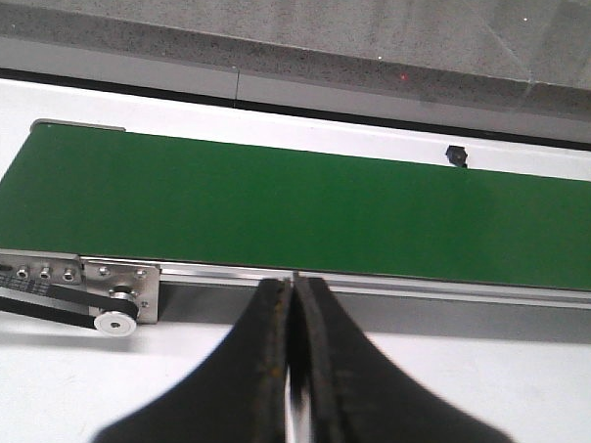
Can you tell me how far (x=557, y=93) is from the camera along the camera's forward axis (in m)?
0.628

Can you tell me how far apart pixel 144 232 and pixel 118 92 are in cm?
32.2

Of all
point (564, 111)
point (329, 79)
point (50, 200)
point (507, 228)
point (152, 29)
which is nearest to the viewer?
point (50, 200)

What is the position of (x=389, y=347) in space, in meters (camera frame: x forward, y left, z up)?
(0.406, -0.078, -0.104)

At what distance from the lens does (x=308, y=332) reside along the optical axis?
0.095 m

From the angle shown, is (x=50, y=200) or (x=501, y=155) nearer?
(x=50, y=200)

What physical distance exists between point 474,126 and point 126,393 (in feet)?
1.820

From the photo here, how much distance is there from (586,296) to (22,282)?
1.377 feet

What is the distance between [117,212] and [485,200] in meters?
0.326

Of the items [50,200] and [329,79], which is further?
[329,79]

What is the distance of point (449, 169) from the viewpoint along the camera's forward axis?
1.582 ft

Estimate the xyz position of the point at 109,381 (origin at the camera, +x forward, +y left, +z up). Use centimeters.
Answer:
(34.4, 13.1, -11.2)

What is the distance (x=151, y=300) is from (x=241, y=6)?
1.456ft

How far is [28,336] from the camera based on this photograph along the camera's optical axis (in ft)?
1.167

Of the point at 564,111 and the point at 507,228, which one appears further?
the point at 564,111

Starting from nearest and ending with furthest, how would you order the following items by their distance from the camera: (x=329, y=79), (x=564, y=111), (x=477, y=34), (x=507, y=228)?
(x=507, y=228)
(x=329, y=79)
(x=564, y=111)
(x=477, y=34)

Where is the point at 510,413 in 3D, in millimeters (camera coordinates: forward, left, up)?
(381, -165, -147)

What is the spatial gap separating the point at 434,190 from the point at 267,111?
0.273 m

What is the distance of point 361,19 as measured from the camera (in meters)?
0.678

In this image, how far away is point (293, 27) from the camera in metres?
0.608

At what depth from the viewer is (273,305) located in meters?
0.105

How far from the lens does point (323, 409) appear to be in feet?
0.234

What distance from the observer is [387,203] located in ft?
1.397
